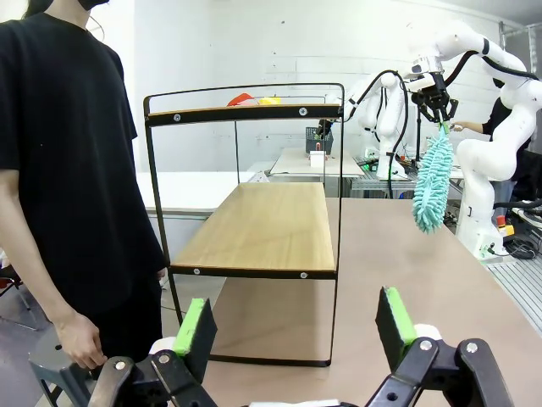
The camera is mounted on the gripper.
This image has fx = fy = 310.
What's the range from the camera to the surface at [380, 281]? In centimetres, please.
58.6 cm
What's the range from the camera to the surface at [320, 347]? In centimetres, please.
42.4 cm
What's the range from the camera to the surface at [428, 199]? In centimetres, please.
61.1 cm
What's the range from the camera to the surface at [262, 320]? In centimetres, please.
49.0 cm
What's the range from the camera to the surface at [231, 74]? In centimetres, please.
325.6 cm
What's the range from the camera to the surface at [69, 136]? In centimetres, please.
43.2 cm
